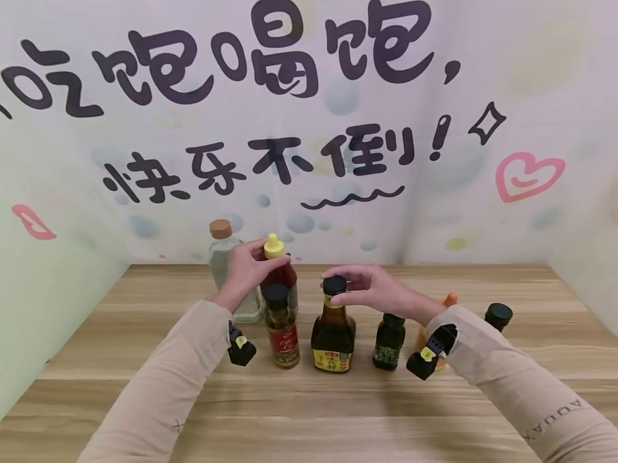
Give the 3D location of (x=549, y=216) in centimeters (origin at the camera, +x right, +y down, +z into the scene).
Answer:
(48.9, -3.4, 60.2)

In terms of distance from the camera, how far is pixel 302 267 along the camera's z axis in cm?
77.8

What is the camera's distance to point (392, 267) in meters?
0.747

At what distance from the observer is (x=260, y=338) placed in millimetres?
584

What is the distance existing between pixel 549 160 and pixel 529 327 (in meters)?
0.358

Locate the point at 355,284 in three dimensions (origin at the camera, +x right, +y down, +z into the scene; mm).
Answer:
(67, 85, 440)

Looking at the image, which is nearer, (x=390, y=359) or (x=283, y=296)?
(x=283, y=296)

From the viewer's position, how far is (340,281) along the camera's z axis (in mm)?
412

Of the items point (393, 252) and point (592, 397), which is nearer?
point (592, 397)

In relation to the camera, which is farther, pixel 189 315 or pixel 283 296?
pixel 283 296

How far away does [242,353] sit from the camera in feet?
1.303

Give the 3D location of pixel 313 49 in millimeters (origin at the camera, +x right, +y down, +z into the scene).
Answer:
(6, -281, 430)

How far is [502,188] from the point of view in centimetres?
59.4

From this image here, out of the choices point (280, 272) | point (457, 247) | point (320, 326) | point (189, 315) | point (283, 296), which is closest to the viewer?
point (189, 315)

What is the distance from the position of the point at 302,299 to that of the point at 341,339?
32.3 cm

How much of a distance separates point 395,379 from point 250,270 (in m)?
0.310

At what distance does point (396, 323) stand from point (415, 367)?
79mm

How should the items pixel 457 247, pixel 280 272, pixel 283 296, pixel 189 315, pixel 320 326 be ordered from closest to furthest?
1. pixel 189 315
2. pixel 283 296
3. pixel 320 326
4. pixel 280 272
5. pixel 457 247

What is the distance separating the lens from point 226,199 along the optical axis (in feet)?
2.032

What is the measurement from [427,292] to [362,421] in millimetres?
352

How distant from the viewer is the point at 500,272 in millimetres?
707

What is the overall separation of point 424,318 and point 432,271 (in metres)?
0.393

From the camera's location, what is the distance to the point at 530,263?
70.0 centimetres
